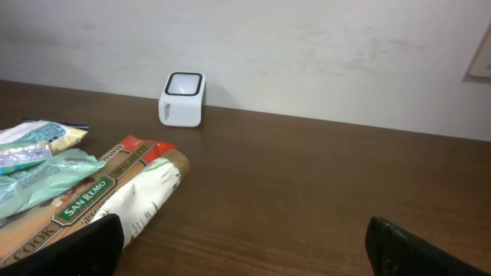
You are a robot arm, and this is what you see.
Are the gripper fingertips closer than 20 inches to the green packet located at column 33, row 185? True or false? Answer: true
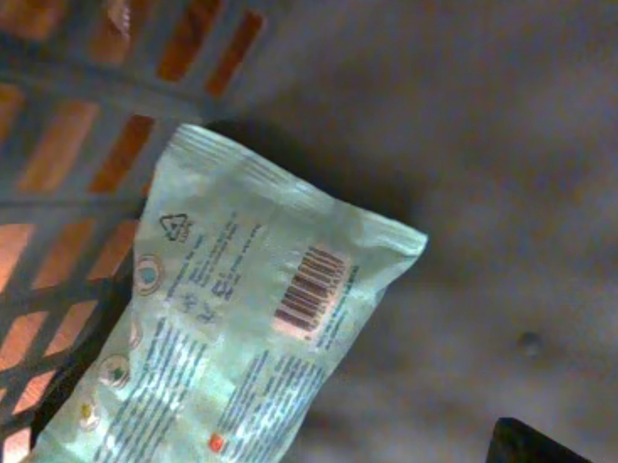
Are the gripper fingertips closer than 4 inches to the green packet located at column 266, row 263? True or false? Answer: true
